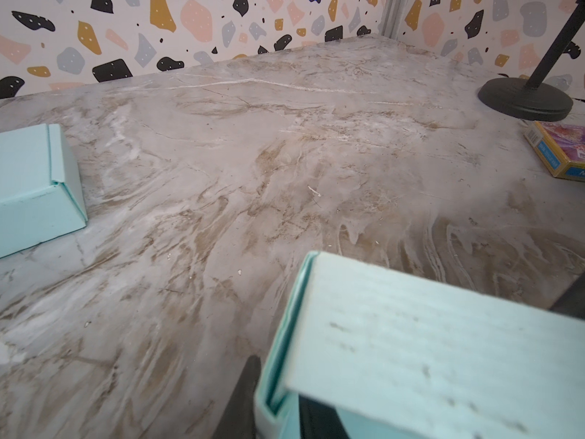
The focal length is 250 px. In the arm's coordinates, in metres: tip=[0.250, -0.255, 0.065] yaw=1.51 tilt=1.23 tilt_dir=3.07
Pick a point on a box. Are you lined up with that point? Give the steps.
Box: at (6, 183)
Spot straight below the gripper: (276, 374)
Error right in the picture ≈ -0.201 m
Error up in the picture ≈ 0.125 m
Picture right, in the arm's axes = (cos(yaw), sin(yaw)) = (cos(1.51), sin(1.51)) = (0.061, 0.998)
Picture up, in the arm's axes = (-sin(yaw), cos(yaw)) = (-0.998, 0.061)
Move = error right × picture right + error up × picture up = -0.201 × (0.061, 0.998) + 0.125 × (-0.998, 0.061) = (-0.137, -0.193) m
Target = tip + move = (0.250, -0.255) + (-0.137, -0.193) = (0.113, -0.448) m
Length of the move = √((-0.137)² + (-0.193)²) = 0.237 m
Lined up (within 0.02 m)? 0.237 ≥ 0.02, so no
